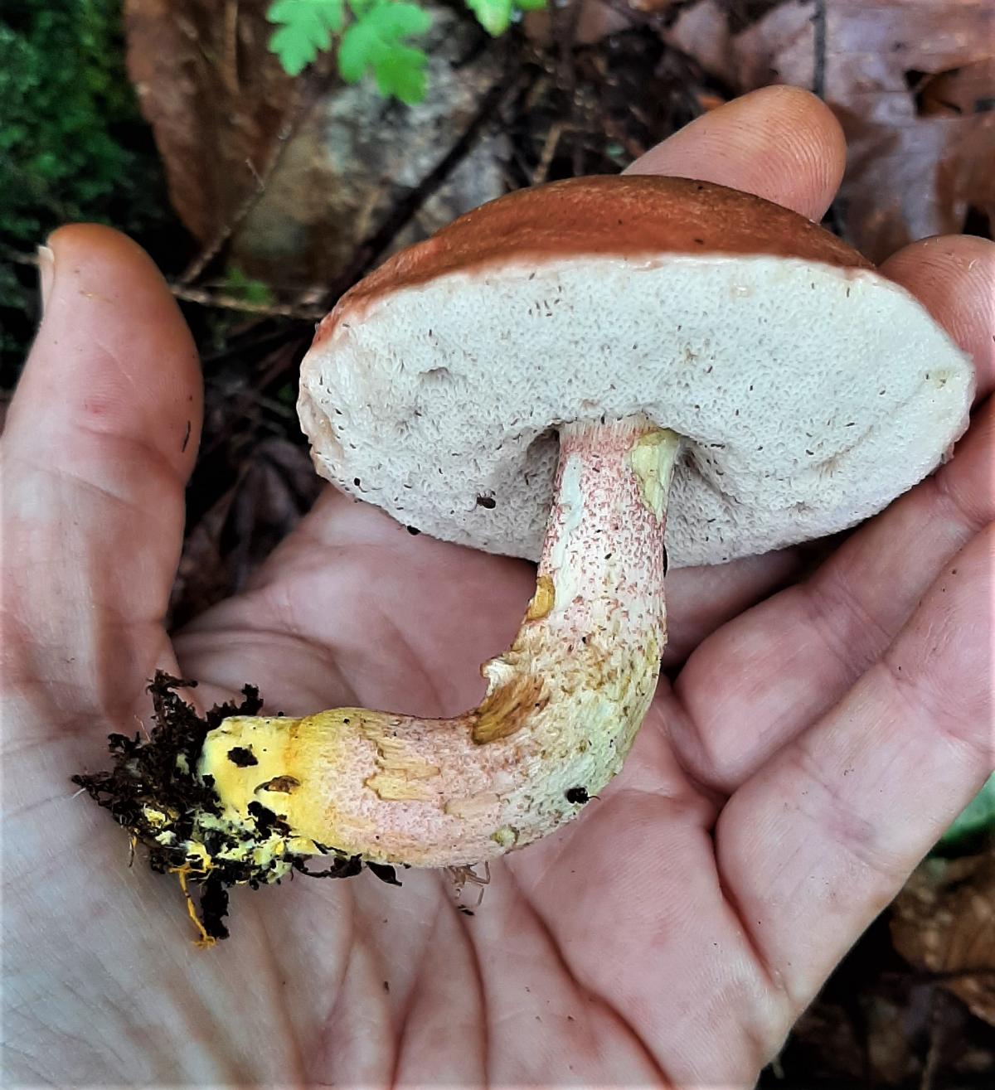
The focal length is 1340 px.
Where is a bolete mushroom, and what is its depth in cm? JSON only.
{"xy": [584, 477], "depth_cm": 15.7}
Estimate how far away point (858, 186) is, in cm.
20.9
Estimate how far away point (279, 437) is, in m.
0.215
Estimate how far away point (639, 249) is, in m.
0.121
